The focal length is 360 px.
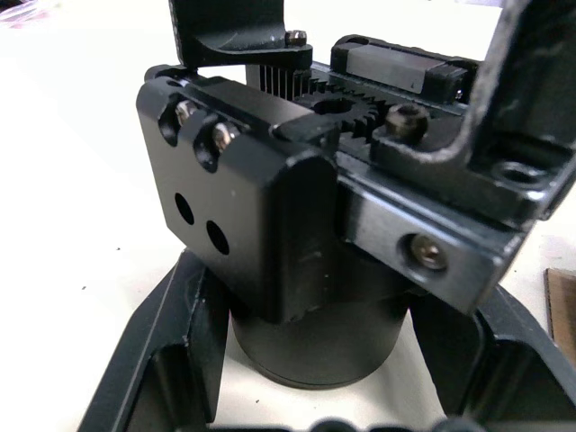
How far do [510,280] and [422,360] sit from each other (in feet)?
0.15

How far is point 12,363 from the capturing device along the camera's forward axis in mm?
87

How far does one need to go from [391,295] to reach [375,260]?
1.1 cm

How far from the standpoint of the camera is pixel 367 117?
61 millimetres

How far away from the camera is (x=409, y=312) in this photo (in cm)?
9.9

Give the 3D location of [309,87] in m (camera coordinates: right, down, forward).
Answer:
(0.004, -0.027, 0.076)

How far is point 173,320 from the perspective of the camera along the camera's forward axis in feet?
0.20

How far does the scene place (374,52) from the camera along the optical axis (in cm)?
7.4

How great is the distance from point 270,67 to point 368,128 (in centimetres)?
2.9

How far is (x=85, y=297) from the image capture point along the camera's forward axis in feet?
0.34

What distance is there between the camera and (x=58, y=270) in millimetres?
111

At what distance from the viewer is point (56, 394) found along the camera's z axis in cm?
8.3

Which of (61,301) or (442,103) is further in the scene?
(61,301)

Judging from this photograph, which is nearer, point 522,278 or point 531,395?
point 531,395

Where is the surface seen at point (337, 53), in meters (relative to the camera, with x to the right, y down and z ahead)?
(0.010, -0.035, 0.076)

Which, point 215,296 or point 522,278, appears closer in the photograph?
point 215,296

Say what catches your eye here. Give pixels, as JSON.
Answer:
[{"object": "black block", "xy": [238, 216]}]

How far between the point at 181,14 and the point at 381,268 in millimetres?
60
